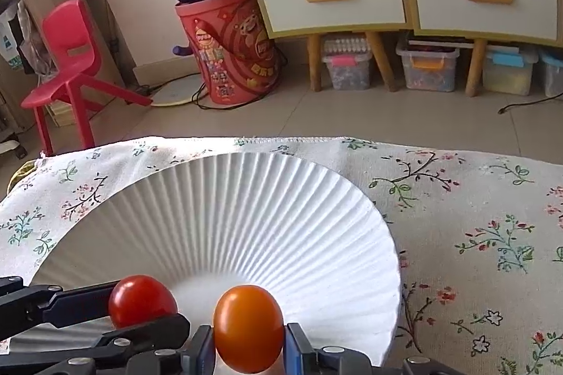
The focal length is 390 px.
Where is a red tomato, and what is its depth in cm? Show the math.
Location: (140, 297)
Edge pixels: (133, 275), (146, 321)
Apparent span = sqrt((146 - 133)**2 + (321 - 275)**2) = 48 px
True span ~ 2.4 cm
Distance = focal length * true span / apparent span = 390 * 2.4 / 48 = 19.5 cm
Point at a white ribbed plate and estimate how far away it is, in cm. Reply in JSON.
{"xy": [251, 185], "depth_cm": 23.8}
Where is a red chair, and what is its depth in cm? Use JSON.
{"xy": [67, 65], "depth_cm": 124.0}
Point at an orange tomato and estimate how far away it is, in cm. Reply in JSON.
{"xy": [249, 325], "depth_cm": 13.5}
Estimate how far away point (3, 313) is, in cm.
15.7
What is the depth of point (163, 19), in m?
1.30
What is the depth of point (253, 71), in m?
1.08
